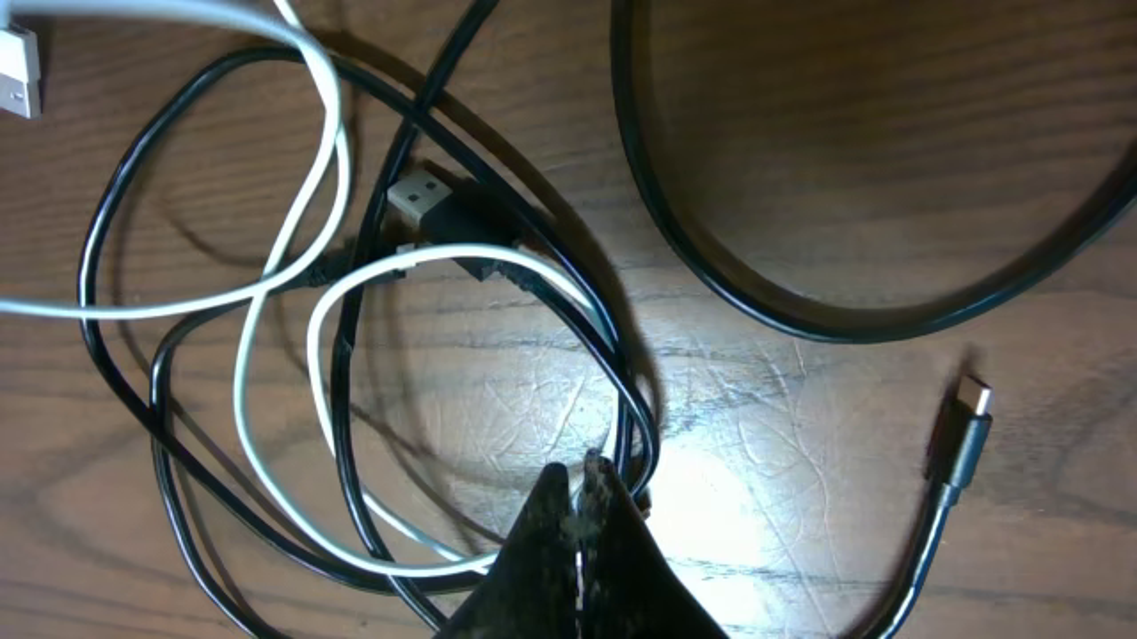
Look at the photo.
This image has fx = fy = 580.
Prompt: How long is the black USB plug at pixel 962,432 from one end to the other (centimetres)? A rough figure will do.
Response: It comes to about 3 cm.

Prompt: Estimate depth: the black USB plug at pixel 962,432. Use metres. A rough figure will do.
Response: Maybe 0.13 m.

